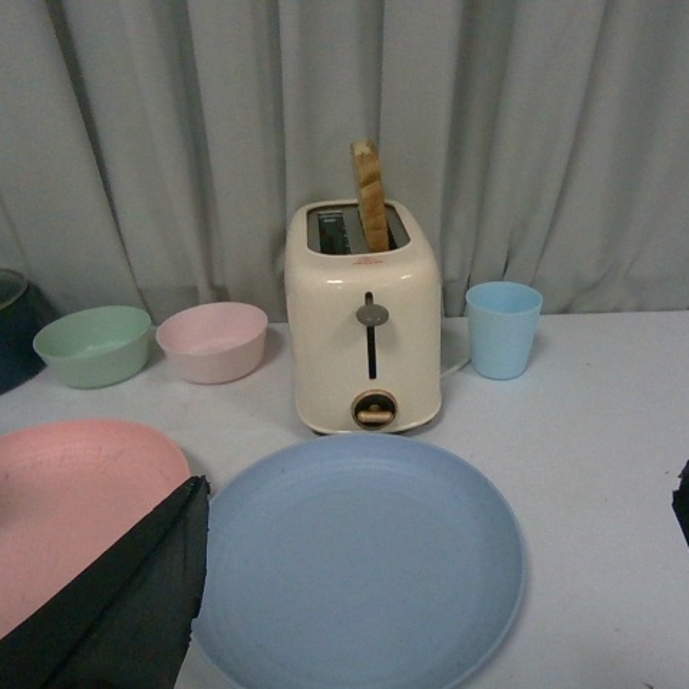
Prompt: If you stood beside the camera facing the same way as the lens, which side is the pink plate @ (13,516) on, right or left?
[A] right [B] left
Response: B

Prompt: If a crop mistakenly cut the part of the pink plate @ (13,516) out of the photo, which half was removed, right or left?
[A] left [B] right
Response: A

